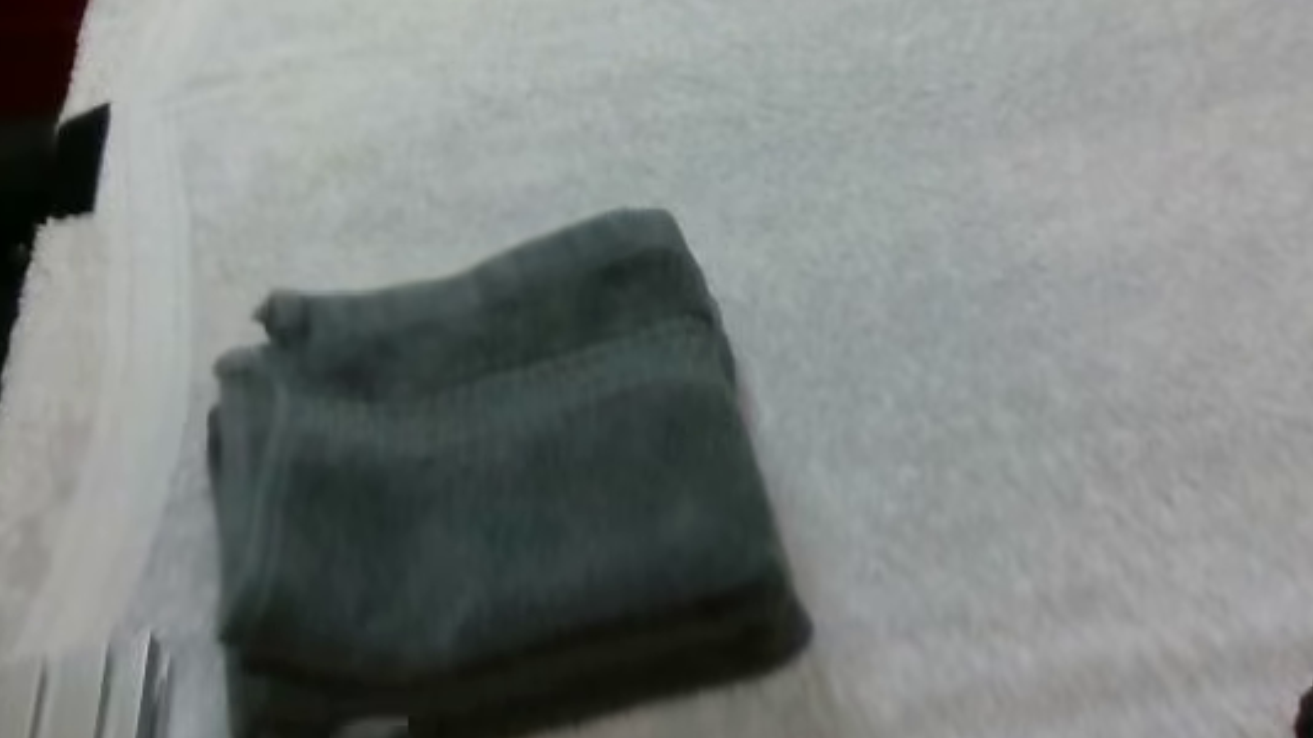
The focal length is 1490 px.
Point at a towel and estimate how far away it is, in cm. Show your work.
Location: (495, 471)
Endpoints: (220, 552), (747, 427)
Size in pixels = √((747 − 220)² + (552 − 427)²) = 542 px
Real size ≈ 14.4 cm
Depth = focal length × real size / size in pixels = 1490 × 14.4 / 542 = 39.6 cm
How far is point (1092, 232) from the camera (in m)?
0.535
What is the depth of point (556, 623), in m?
0.389
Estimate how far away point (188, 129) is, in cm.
62.2
